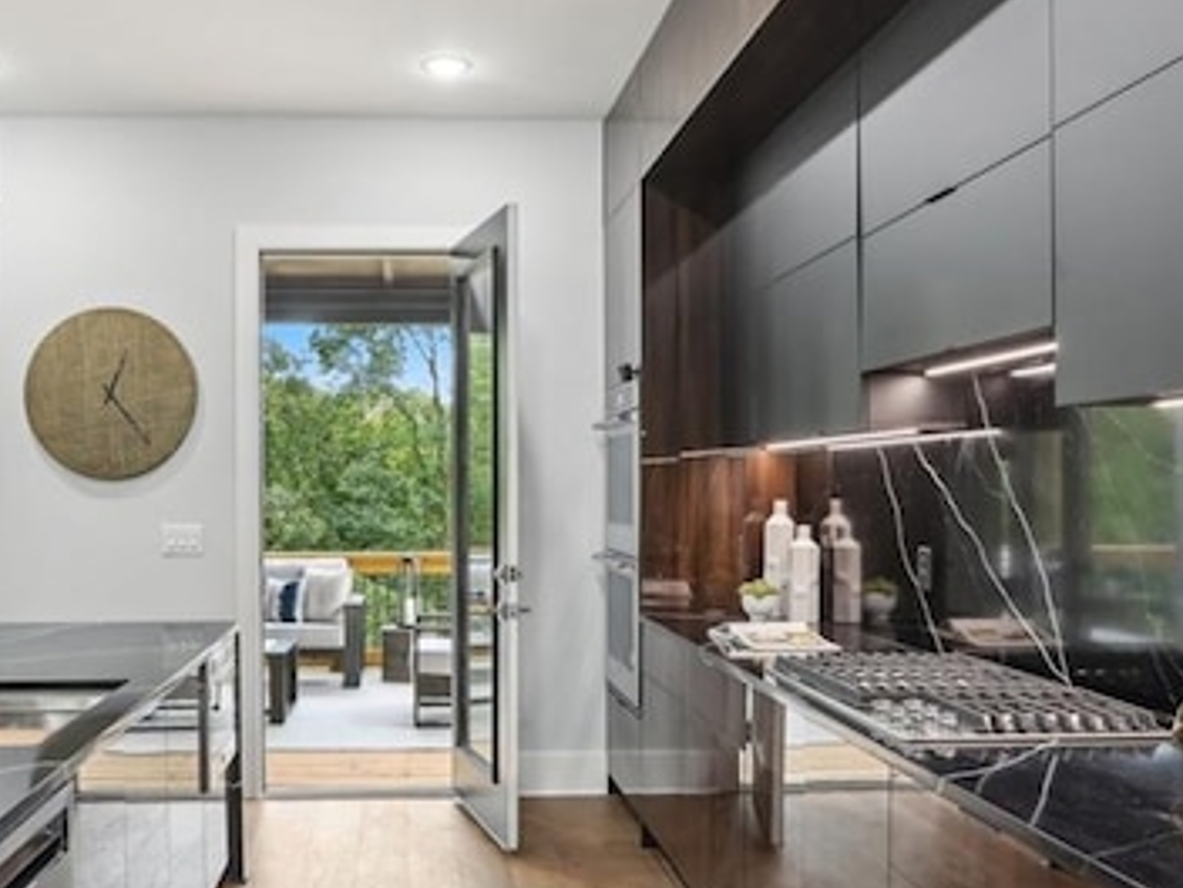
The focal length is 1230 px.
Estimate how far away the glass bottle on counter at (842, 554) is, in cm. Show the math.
Opposite edges: (840, 497), (845, 625)
True span ≈ 38.2 cm
Span in the image = √((845 - 840)² + (625 - 497)²) = 128 px
Distance from the camera = focal length · true span / span in the image = 1230 · 38.2 / 128 = 367.1 cm
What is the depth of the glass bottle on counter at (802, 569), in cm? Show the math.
Opposite edges: (803, 524), (803, 624)
True span ≈ 28.8 cm
Span in the image = 624 - 524 = 100 px
Distance from the camera = focal length · true span / span in the image = 1230 · 28.8 / 100 = 354.2 cm
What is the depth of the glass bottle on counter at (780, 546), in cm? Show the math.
Opposite edges: (784, 498), (771, 589)
True span ≈ 28.2 cm
Span in the image = √((784 - 771)² + (589 - 498)²) = 92 px
Distance from the camera = focal length · true span / span in the image = 1230 · 28.2 / 92 = 377.0 cm
